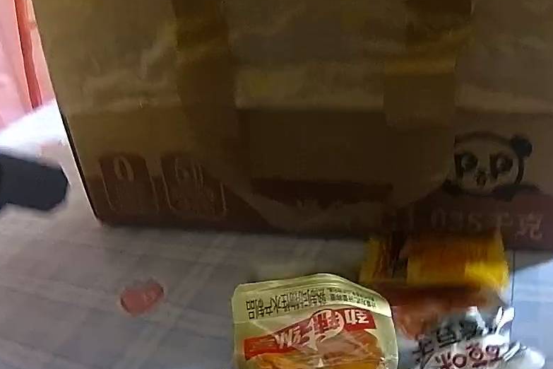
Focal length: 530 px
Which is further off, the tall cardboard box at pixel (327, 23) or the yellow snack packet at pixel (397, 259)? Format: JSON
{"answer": "yellow snack packet"}
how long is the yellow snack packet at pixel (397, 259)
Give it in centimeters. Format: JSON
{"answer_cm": 6.9}
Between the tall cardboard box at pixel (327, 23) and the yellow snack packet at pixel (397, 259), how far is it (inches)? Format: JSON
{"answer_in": 4.5}
